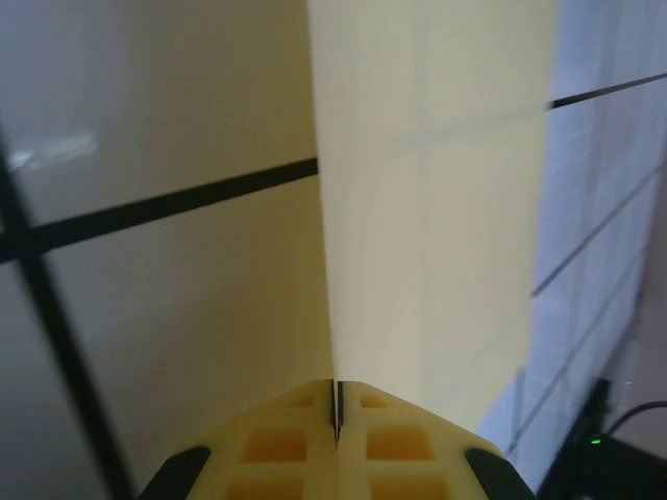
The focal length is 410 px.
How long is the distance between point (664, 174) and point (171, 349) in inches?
24.44

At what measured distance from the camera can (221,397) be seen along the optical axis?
88mm

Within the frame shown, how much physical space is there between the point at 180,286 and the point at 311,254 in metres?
0.033

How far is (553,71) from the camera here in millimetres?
184

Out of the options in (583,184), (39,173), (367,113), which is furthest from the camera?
(583,184)

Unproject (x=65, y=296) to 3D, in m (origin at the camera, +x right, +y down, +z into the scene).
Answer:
(-0.041, 0.007, 0.063)

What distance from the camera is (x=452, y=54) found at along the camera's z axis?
0.409 ft

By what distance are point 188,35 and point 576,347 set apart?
0.367 m

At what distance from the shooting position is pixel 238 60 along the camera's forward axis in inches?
2.98

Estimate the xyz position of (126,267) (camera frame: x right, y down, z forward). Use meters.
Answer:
(-0.034, 0.002, 0.069)

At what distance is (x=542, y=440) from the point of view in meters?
0.316

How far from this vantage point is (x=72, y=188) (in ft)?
0.199

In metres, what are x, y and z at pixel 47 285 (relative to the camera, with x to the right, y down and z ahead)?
(-0.042, 0.005, 0.061)

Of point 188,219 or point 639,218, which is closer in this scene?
point 188,219

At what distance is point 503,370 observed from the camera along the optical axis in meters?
0.216

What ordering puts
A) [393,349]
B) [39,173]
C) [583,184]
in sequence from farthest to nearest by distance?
[583,184], [393,349], [39,173]

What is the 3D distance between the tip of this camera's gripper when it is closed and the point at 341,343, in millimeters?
22

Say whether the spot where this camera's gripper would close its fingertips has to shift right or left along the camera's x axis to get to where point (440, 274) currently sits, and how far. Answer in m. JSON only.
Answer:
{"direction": "right", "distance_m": 0.037}

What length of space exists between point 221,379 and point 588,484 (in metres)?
0.425

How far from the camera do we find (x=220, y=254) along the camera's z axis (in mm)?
81

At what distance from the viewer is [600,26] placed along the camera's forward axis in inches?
8.58

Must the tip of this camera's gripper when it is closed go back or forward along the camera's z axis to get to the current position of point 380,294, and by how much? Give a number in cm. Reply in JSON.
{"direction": "forward", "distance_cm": 2.9}

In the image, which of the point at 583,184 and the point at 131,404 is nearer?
the point at 131,404

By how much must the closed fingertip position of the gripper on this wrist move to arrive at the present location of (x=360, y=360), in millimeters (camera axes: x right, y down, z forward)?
(7, -2, 28)

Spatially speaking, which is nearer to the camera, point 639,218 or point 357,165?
point 357,165

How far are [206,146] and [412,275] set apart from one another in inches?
3.17
